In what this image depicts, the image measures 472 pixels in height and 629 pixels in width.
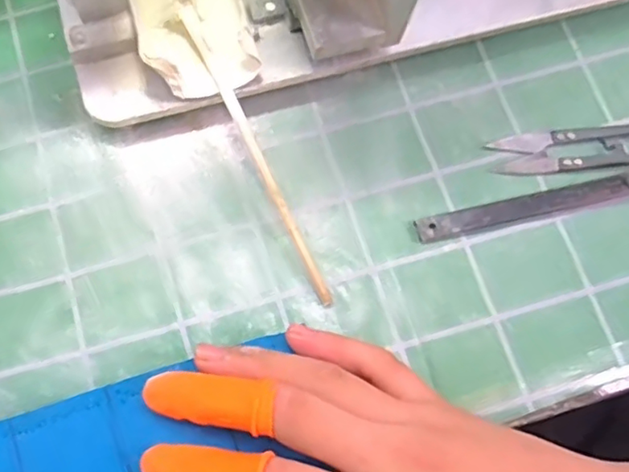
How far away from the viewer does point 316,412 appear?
0.697ft

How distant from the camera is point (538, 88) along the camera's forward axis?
330 mm

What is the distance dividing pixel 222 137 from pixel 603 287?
0.652 feet

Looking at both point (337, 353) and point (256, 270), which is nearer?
point (337, 353)

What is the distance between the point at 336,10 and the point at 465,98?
0.088 m

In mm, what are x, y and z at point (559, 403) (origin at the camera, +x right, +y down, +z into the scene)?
(110, 77, 279)

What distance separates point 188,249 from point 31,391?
3.86 inches

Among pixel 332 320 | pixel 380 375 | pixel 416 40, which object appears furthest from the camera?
pixel 416 40

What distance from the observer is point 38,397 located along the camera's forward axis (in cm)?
24.7

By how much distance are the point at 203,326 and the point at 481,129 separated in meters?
0.175

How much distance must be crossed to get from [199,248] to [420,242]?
0.353ft

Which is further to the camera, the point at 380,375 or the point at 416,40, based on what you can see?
the point at 416,40

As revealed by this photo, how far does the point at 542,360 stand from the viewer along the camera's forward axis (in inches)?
11.22

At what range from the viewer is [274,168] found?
11.64 inches

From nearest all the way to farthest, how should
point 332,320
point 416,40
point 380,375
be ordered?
point 380,375
point 332,320
point 416,40

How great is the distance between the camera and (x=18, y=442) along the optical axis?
0.218 metres

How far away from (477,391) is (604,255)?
0.095m

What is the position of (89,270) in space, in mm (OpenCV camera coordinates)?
(-108, 16, 266)

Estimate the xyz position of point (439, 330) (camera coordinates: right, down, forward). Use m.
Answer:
(0.058, 0.045, 0.283)

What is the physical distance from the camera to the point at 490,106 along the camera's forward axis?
32.4 cm

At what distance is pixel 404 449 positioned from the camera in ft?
0.705

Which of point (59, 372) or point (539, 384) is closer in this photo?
point (59, 372)

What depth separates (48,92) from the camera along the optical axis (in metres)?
0.293
